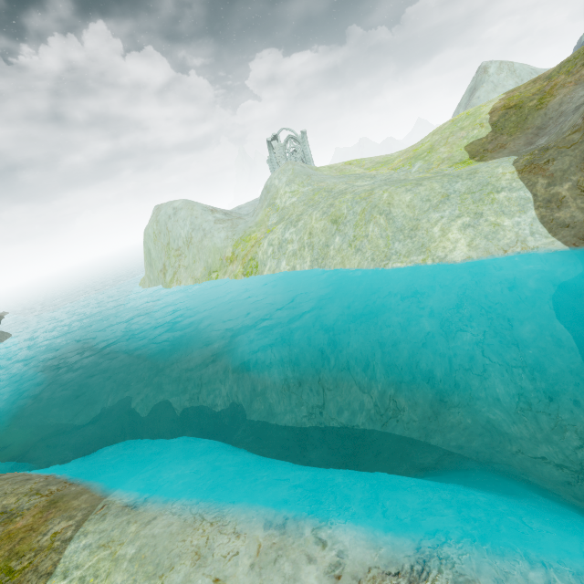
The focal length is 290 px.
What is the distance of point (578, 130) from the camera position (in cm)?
1370

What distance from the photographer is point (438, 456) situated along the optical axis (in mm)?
10680

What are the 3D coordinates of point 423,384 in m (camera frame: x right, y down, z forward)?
(5.75, 4.04, 12.74)

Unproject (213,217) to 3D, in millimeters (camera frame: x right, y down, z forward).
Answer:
(-8416, -8023, 31500)

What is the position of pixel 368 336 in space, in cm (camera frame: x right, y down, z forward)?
(391, 227, 1497)

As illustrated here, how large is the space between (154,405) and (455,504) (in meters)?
22.3

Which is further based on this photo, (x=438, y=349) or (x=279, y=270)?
(x=279, y=270)

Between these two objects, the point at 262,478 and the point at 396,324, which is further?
the point at 396,324

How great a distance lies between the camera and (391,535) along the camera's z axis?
16.5 feet

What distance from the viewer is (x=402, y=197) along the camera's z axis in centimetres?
1784

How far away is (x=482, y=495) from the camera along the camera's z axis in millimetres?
5832

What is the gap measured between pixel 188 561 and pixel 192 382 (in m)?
18.8

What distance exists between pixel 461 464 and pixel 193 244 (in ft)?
92.6

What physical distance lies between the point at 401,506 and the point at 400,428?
26.4 feet

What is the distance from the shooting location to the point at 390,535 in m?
5.04

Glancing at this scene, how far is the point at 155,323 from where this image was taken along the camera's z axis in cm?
2875

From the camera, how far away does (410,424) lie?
1265 cm

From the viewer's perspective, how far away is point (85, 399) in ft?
94.7

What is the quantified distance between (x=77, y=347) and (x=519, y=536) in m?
46.5

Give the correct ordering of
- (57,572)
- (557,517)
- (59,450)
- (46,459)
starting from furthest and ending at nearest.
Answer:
(59,450) → (46,459) → (57,572) → (557,517)

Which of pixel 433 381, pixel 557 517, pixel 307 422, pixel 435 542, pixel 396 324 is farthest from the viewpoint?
pixel 307 422

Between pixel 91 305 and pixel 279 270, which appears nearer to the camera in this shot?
pixel 279 270

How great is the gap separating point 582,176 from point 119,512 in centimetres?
2051
